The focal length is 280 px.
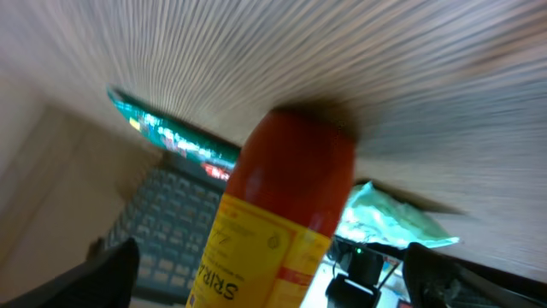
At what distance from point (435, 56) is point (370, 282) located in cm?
52.9

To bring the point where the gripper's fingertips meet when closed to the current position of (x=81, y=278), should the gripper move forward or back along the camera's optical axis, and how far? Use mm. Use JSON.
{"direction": "back", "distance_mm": 27}

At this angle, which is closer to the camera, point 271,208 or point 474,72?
point 474,72

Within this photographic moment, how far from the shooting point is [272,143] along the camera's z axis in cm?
12.4

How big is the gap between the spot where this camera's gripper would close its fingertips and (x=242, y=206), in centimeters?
3.2

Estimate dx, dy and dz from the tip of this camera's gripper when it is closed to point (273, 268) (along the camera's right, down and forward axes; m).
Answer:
(0.001, 0.013, 0.020)

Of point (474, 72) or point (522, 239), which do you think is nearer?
point (474, 72)

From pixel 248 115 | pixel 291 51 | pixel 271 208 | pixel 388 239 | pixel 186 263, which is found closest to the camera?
pixel 291 51

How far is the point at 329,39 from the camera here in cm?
7.8

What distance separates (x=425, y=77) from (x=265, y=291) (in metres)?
0.098

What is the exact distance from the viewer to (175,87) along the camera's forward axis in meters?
0.175

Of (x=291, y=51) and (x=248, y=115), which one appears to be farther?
(x=248, y=115)

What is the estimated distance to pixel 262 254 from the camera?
4.53 inches

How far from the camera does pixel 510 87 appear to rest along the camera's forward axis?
0.222 feet

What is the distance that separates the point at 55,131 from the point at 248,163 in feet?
2.873

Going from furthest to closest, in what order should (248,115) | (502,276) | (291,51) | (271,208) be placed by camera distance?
(502,276), (248,115), (271,208), (291,51)

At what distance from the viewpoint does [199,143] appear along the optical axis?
0.858ft

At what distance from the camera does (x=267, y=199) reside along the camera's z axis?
0.118 m

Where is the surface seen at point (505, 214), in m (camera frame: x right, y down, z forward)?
(0.127, 0.033, 0.148)

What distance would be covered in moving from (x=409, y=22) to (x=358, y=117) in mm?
55

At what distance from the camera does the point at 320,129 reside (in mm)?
126

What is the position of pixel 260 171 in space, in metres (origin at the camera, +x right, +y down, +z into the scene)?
(-0.005, 0.008, 0.122)

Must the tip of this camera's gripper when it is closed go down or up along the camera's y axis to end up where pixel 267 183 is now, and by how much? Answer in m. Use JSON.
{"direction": "up", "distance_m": 0.022}

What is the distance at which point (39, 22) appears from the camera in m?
0.166

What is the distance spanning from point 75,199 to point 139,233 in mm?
415

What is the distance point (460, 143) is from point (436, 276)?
0.051 metres

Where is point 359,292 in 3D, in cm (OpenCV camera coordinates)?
(16.2, 25.3, 50.3)
